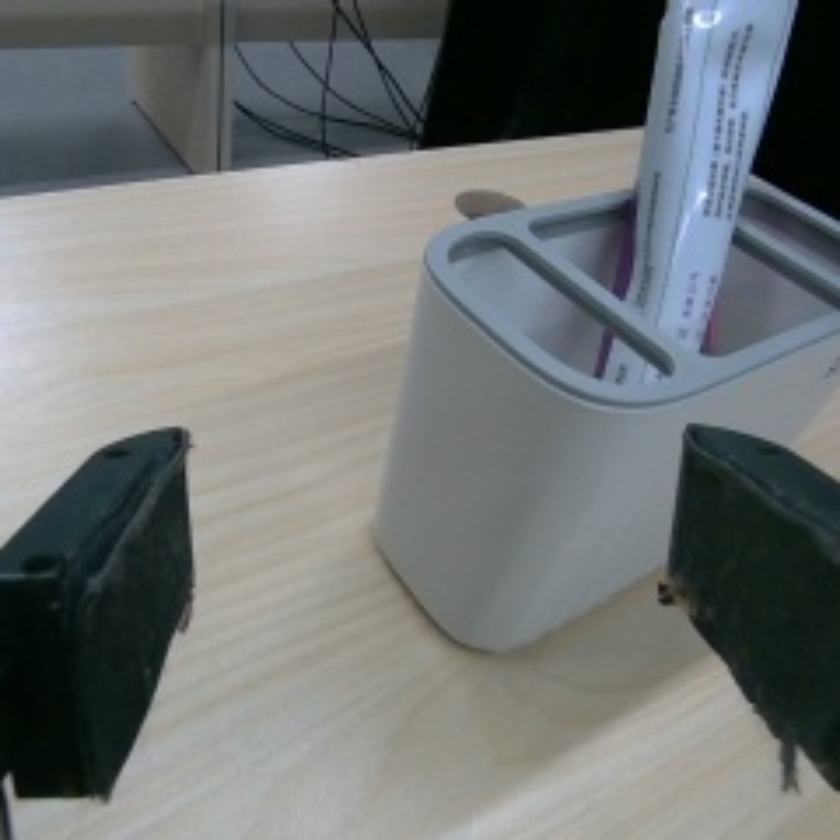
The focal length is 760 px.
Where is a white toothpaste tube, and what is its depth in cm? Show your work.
Position in the image: (722, 36)
Endpoints: (645, 150), (747, 176)
Apparent size = √((747 - 645)² + (176 - 150)²) = 105 px
Real size ≈ 3.0 cm
Distance = focal length · real size / apparent size = 760 · 3.0 / 105 = 21.7 cm
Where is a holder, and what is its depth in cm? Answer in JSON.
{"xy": [530, 460], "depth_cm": 17.7}
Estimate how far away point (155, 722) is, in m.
0.21
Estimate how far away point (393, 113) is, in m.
2.02
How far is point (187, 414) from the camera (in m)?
0.30
